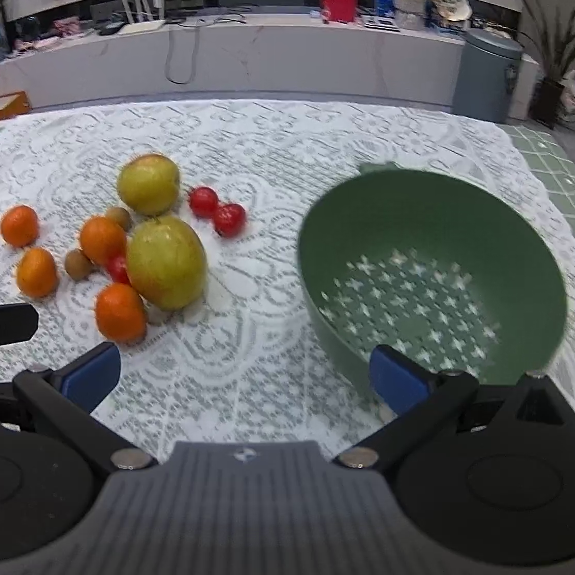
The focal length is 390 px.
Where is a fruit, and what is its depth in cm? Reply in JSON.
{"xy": [164, 255], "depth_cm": 27.8}
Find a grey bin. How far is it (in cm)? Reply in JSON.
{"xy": [491, 60], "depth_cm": 107.2}
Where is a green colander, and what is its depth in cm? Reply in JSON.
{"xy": [416, 262], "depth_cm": 32.9}
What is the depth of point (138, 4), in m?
1.50
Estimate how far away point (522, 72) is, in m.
1.24
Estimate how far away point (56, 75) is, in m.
1.60
